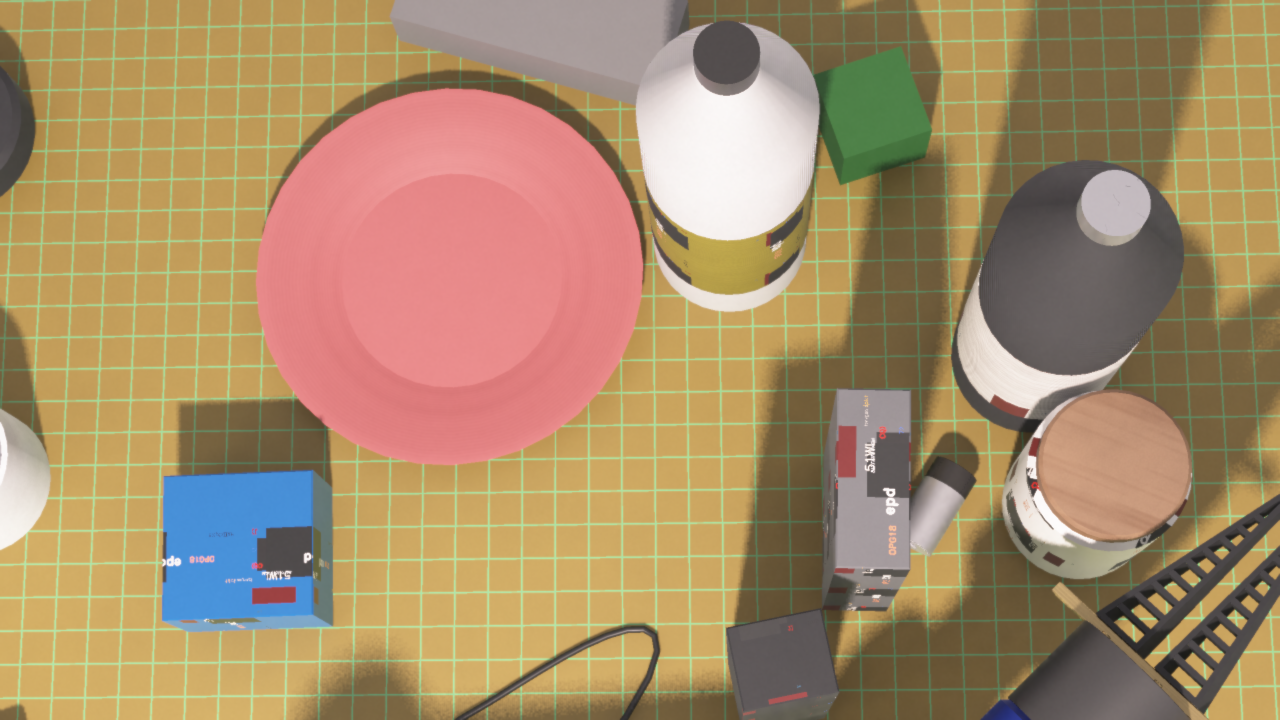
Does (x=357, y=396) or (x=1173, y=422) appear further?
(x=357, y=396)

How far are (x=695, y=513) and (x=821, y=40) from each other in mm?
290

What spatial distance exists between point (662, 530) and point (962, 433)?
17.8 cm

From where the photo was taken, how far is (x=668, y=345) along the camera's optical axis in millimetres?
1318

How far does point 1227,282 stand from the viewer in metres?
1.312

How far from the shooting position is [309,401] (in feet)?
4.273

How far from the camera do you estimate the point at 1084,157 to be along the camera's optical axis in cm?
133.2

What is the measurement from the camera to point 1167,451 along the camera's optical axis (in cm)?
115.1

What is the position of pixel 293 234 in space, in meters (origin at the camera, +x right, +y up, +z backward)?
(-0.199, 0.072, -1.327)

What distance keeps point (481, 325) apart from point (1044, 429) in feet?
1.103

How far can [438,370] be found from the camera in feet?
4.320

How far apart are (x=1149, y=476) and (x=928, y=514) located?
0.153 metres

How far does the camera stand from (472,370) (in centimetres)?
131.6

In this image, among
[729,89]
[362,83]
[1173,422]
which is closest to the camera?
[729,89]

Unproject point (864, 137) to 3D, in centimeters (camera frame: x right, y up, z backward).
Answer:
(12.5, 12.4, -128.6)

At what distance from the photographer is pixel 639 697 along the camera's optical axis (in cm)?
127.3

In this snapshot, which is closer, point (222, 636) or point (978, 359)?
point (978, 359)
